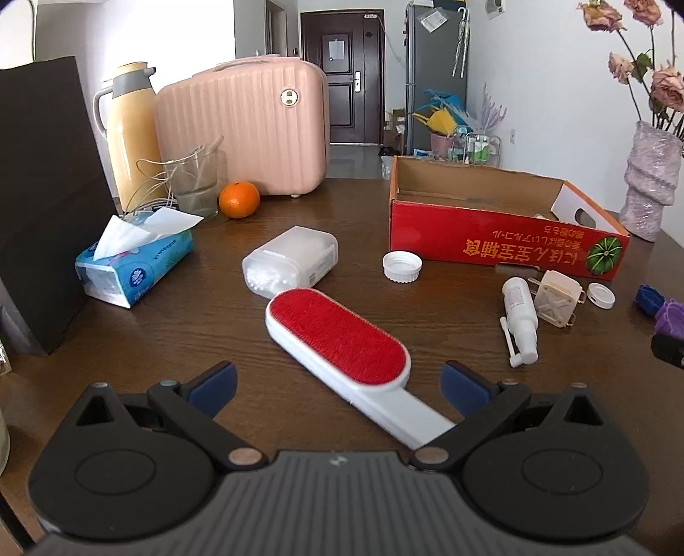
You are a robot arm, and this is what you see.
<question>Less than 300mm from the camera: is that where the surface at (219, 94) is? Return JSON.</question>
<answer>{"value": false}</answer>
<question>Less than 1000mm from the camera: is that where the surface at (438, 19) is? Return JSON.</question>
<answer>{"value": false}</answer>
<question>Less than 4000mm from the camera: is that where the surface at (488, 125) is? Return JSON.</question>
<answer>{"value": true}</answer>
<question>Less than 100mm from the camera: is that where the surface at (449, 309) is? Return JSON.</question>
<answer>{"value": false}</answer>
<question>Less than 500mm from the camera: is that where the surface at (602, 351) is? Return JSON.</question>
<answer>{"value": true}</answer>
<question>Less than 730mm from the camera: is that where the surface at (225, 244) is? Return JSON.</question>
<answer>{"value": true}</answer>
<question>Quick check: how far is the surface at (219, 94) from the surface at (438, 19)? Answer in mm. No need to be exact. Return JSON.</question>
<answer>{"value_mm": 2811}</answer>
